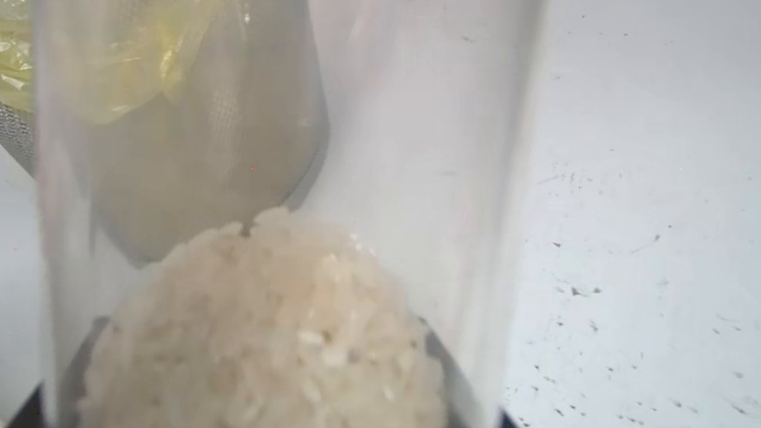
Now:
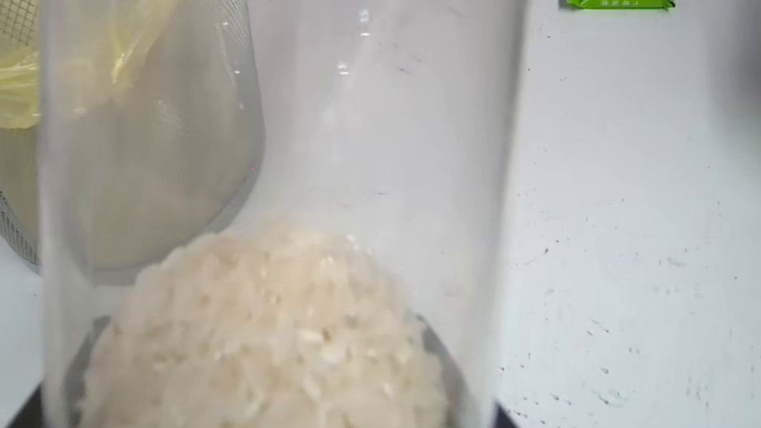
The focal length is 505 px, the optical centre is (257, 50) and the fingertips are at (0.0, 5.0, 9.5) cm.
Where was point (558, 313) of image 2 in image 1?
[674, 308]
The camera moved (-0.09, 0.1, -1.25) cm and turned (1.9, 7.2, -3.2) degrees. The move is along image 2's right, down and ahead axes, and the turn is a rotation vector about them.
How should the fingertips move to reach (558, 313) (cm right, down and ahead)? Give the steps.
Match in image 1: (674, 308)
Lens distortion: small, but non-square pixels can throw off triangulation
Estimated depth ≈ 27.1 cm
Right of the camera ≈ 16.2 cm
Down from the camera ≈ 13.3 cm
Offset = (right, down, depth) − fingertips = (16.2, 13.3, 27.1) − (0.0, 5.0, 9.5) = (16.2, 8.3, 17.6) cm
Between the fingers? no
